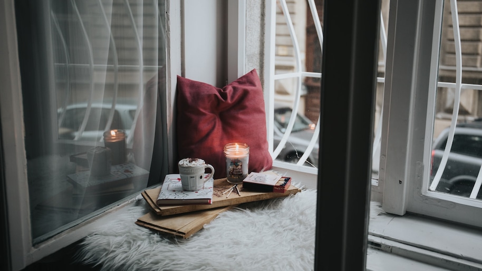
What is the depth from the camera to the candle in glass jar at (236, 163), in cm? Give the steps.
Edges: (236, 142), (236, 184)
Physical size across the line of sight ≈ 15.3 cm
Size in pixels = 184 − 142 = 42 px
Focal length ≈ 380 px
Distance from the camera = focal length × physical size ÷ size in pixels = 380 × 15.3 ÷ 42 = 138.4 cm
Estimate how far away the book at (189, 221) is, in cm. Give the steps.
Edges: (135, 222), (231, 206)
Physical size across the line of sight ≈ 29.6 cm
Size in pixels = √((231 − 135)² + (222 − 206)²) = 97 px
Distance from the camera = focal length × physical size ÷ size in pixels = 380 × 29.6 ÷ 97 = 116.0 cm
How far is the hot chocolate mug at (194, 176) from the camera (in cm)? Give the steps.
Edges: (179, 172), (214, 172)
Physical size across the line of sight ≈ 11.7 cm
Size in pixels = 214 − 179 = 35 px
Distance from the camera = focal length × physical size ÷ size in pixels = 380 × 11.7 ÷ 35 = 127.0 cm
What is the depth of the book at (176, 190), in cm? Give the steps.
Edges: (160, 190), (213, 190)
Physical size across the line of sight ≈ 17.0 cm
Size in pixels = 213 − 160 = 53 px
Distance from the camera = focal length × physical size ÷ size in pixels = 380 × 17.0 ÷ 53 = 121.9 cm
